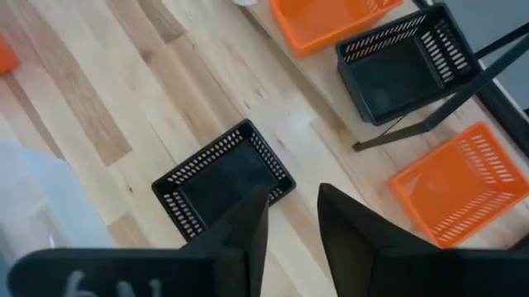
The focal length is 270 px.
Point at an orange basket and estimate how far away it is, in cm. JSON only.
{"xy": [465, 184], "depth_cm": 40.0}
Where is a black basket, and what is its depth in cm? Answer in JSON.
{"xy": [201, 189], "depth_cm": 40.0}
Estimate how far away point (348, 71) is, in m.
0.32
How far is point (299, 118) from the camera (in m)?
0.42
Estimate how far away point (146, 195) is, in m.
0.40
